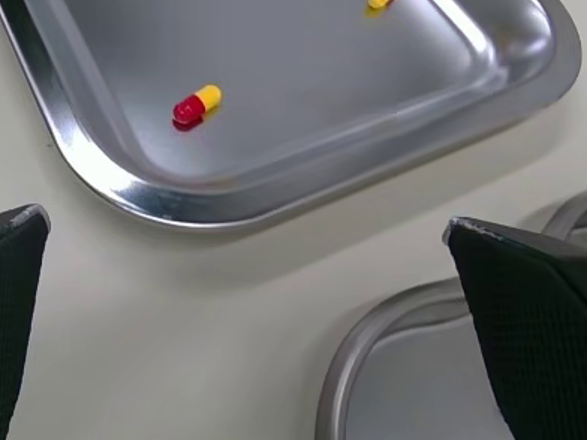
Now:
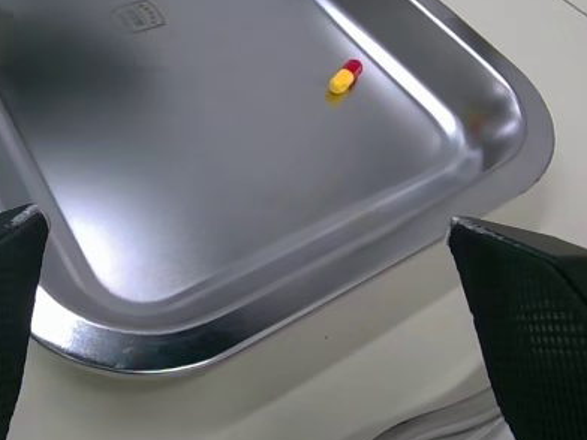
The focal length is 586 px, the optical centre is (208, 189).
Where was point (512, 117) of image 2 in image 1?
[542, 38]
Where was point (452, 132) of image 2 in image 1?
[482, 50]
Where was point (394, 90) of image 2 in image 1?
[430, 9]
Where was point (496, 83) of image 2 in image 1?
[531, 6]
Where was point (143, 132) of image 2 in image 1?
[188, 28]
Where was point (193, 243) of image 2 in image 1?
[231, 130]
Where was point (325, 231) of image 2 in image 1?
[353, 130]
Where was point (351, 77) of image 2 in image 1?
out of view
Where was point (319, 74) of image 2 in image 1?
out of view
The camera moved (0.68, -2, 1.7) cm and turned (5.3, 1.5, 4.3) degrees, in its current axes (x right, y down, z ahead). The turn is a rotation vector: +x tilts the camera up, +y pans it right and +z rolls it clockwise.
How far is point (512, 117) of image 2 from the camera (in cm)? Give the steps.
Match in image 1: (542, 38)
Lens distortion: small
Corrected for the turn = (542, 38) rotated by (-5.3, -1.5, -4.3) degrees = (506, 73)
Disparity in y = 73 - 117 = -44 px
Pixels from centre = 73 - 189 = -116 px
Depth = (focal length * move down - pixels from centre * move ahead) / disparity = (586 * (-2) - (-116) * 1.7) / (-44) = (-1172 - (-197.2)) / (-44) = -974.8 / (-44) = 22.2 cm
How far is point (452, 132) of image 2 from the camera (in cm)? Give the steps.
Match in image 1: (482, 50)
Lens distortion: small
Corrected for the turn = (482, 50) rotated by (-5.3, -1.5, -4.3) degrees = (450, 89)
Disparity in y = 89 - 132 = -43 px
Pixels from centre = 89 - 189 = -100 px
Depth = (focal length * move down - pixels from centre * move ahead) / disparity = (586 * (-2) - (-100) * 1.7) / (-43) = (-1172 - (-170)) / (-43) = -1002 / (-43) = 23.3 cm
